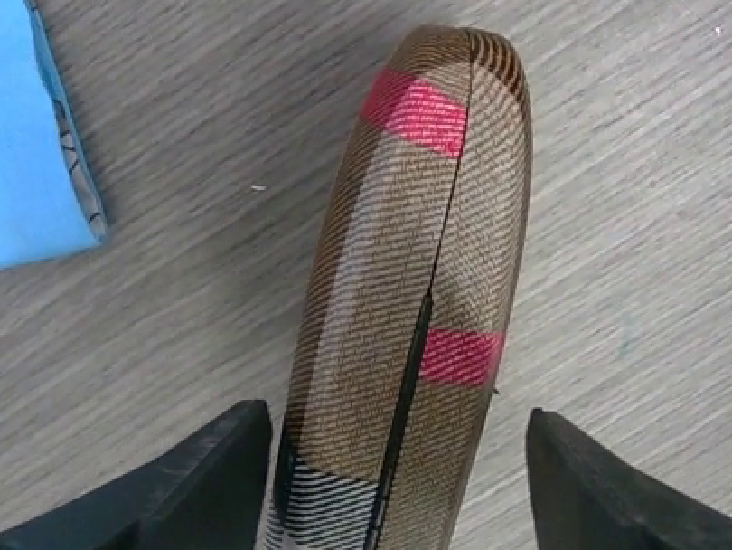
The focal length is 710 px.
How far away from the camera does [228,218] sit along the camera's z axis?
0.557 feet

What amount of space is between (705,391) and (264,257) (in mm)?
125

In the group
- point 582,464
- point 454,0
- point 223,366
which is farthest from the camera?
point 223,366

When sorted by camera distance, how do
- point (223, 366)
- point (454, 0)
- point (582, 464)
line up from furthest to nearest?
point (223, 366)
point (454, 0)
point (582, 464)

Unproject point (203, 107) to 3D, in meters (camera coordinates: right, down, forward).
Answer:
(-0.036, -0.037, 0.163)

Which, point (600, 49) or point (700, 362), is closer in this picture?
point (600, 49)

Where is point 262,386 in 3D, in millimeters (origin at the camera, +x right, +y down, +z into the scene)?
(-26, 29, 182)

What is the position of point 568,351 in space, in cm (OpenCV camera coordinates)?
(5.4, 2.0, 18.4)

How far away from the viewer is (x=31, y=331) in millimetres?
175

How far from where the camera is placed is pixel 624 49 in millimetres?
164

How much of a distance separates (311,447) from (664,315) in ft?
0.355

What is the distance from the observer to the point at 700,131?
16.9 centimetres

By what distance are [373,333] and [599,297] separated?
0.286 feet

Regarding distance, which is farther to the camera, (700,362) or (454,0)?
(700,362)

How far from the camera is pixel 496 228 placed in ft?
0.371

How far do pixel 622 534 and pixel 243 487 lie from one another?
2.70 inches

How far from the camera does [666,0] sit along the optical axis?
161 mm

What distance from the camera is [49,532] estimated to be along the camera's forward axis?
0.078 m

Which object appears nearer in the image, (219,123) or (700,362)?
(219,123)

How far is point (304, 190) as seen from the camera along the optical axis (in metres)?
0.169

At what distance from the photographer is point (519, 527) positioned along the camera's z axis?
199mm

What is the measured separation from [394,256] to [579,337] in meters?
0.089

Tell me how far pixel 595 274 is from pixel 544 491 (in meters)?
0.073
